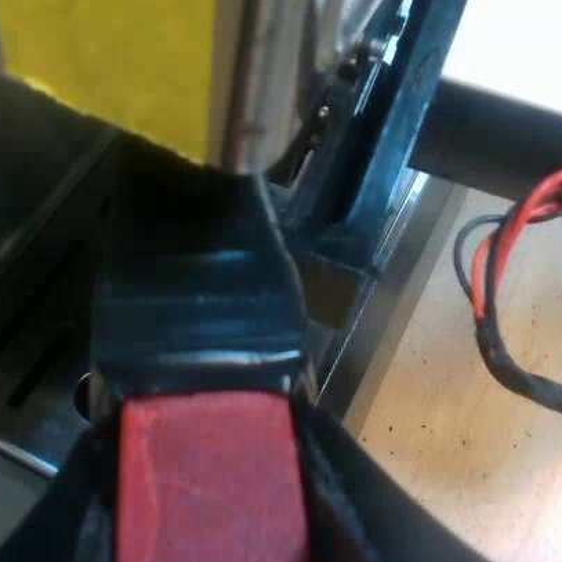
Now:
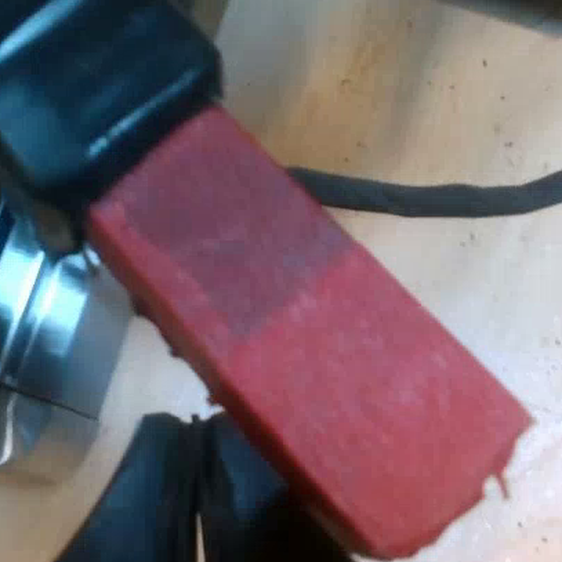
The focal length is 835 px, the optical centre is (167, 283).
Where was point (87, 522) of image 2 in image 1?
on the gripper
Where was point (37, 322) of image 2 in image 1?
hidden
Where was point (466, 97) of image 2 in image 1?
out of view
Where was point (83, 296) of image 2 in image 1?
hidden
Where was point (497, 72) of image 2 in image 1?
out of view
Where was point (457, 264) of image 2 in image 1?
out of view
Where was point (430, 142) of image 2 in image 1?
out of view
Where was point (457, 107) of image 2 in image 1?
out of view
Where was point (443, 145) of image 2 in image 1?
out of view
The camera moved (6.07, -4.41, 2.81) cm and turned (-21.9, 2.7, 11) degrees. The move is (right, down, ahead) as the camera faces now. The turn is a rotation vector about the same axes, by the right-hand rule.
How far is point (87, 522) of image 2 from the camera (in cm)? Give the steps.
Same point in image 1: it moves with the camera, so can't triangulate
Depth: about 8.7 cm
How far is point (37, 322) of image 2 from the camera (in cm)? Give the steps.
Same point in image 1: hidden, so can't triangulate
Depth: about 22.6 cm
